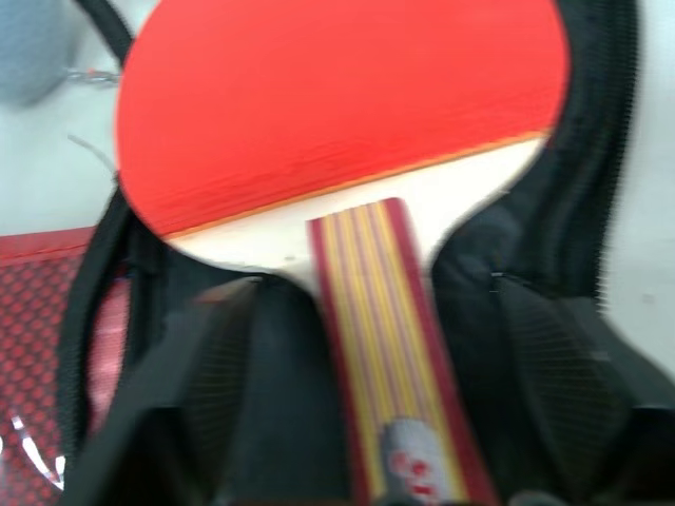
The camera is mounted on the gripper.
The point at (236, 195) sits 14 cm from the camera.
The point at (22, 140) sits 20 cm from the camera.
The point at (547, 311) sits 8 cm from the camera.
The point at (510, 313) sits 10 cm from the camera.
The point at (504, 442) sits 10 cm from the camera.
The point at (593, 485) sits 7 cm from the camera.
